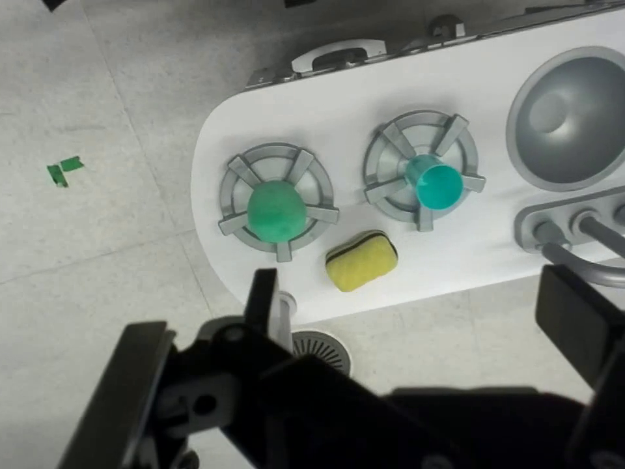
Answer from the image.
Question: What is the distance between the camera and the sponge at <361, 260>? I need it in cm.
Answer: 56.0 centimetres or so.

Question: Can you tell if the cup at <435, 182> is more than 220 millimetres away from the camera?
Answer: Yes

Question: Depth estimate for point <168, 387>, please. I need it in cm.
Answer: The depth is 10.2 centimetres.

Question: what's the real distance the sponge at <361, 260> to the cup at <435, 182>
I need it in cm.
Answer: approx 13.7 centimetres

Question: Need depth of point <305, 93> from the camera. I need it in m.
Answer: Approximately 0.518 metres.

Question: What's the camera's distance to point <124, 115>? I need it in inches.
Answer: About 37.5 inches.

